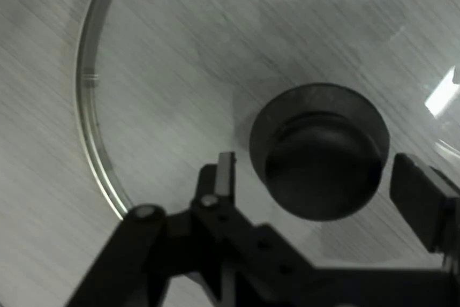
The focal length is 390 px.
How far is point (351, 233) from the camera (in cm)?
22.9
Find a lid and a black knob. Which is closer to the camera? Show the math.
Lid: pixel (429, 21), depth ≈ 17.7 cm
Black knob: pixel (319, 139), depth ≈ 15.4 cm
Comparison: 15.4 < 17.7
Answer: black knob
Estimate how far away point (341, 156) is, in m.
0.154
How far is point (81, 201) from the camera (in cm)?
24.5
